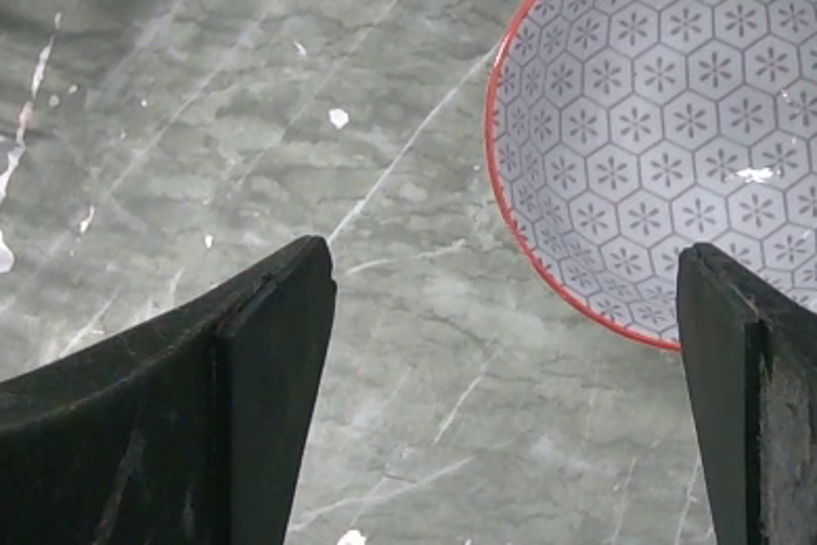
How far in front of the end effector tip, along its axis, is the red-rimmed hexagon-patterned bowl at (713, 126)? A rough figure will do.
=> Still 79 mm.
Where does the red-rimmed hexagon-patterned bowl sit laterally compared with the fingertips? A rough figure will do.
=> Best guess: 55 mm to the right.
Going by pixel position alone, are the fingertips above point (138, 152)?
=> No.
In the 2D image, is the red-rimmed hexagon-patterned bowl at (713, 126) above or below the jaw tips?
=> The red-rimmed hexagon-patterned bowl at (713, 126) appears above the jaw tips in the 2D image.
